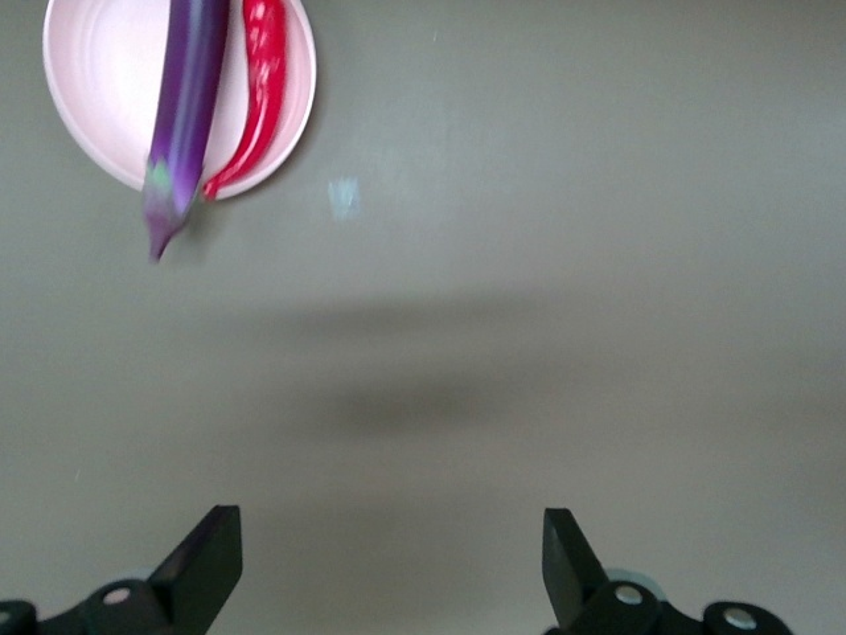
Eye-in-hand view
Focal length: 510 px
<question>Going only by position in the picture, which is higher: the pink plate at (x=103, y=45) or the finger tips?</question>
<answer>the pink plate at (x=103, y=45)</answer>
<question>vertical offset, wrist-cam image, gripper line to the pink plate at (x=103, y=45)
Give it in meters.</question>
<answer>0.258 up</answer>
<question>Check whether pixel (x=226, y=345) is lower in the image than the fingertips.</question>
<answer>no</answer>
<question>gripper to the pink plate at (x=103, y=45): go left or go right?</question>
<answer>left</answer>
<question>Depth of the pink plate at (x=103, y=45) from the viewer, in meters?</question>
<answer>0.398</answer>
